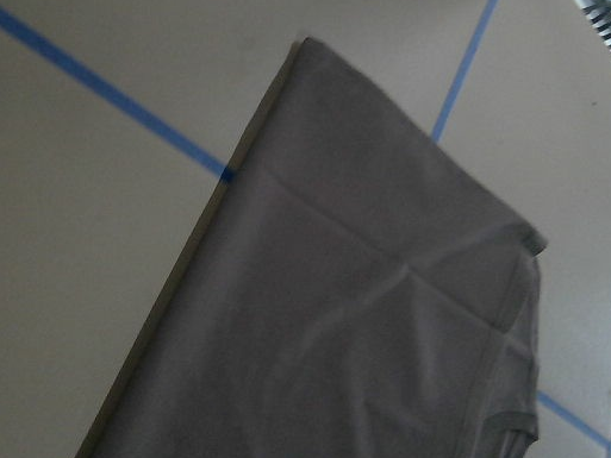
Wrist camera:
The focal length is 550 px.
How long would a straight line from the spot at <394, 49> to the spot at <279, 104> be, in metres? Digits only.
0.13
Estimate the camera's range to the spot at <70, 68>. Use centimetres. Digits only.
31
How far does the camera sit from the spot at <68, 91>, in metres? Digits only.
0.31
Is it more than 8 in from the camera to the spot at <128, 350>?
Yep.
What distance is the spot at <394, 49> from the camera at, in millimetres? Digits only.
448
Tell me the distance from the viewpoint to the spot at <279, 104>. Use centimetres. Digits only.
38
